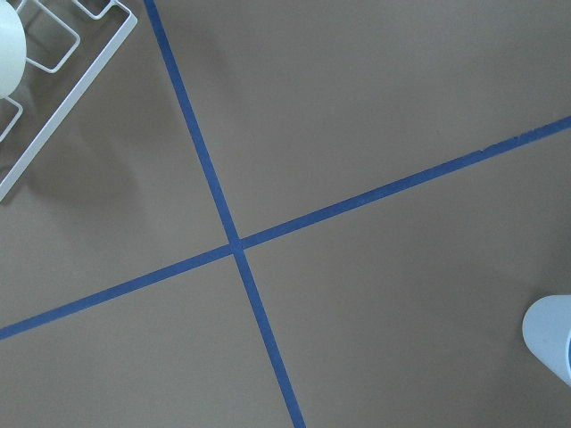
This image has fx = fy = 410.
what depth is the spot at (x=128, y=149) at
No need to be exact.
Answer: It's roughly 392 millimetres from the lens.
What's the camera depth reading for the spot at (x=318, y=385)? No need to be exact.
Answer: Somewhere near 365 millimetres.
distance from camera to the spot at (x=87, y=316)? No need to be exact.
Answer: It's roughly 386 millimetres from the lens.
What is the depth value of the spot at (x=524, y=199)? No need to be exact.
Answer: I'd say 359 millimetres.
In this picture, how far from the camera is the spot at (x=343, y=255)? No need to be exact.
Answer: Its depth is about 369 millimetres.
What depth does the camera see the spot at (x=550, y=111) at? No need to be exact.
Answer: Maybe 361 millimetres.
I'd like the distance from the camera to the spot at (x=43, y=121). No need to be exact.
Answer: Close to 398 millimetres.
